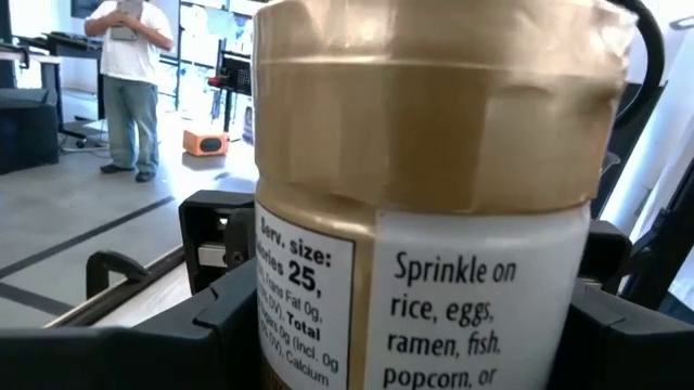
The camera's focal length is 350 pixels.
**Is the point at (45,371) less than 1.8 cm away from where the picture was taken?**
No.

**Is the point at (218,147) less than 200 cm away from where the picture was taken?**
No.

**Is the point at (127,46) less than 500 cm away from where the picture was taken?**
Yes.

